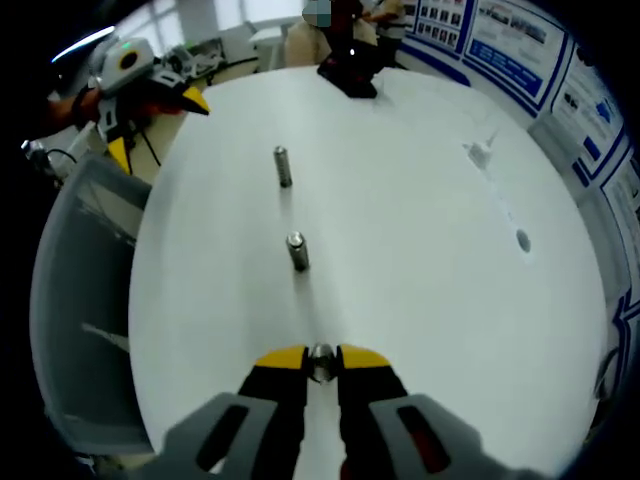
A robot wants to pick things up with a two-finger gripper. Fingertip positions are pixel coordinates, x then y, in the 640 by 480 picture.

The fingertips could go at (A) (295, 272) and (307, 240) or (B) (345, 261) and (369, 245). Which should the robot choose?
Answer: A

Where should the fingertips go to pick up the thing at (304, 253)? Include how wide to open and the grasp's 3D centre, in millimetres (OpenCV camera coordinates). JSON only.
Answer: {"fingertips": [[278, 261], [319, 250]], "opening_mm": 37, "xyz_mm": [-22, 7, 185]}

